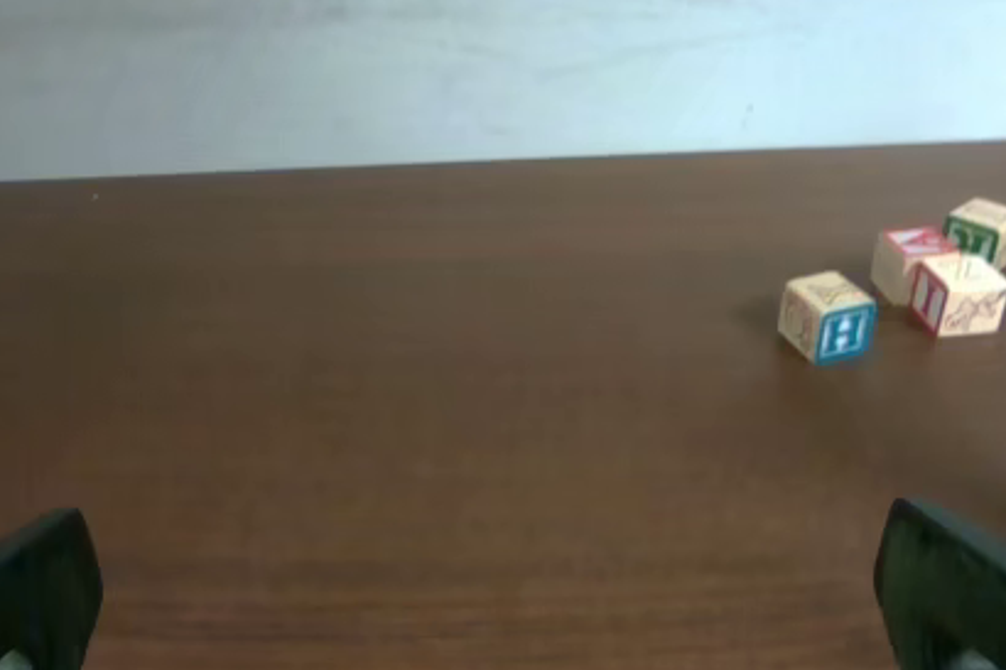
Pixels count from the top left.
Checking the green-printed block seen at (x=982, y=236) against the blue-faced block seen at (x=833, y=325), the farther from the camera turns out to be the green-printed block.
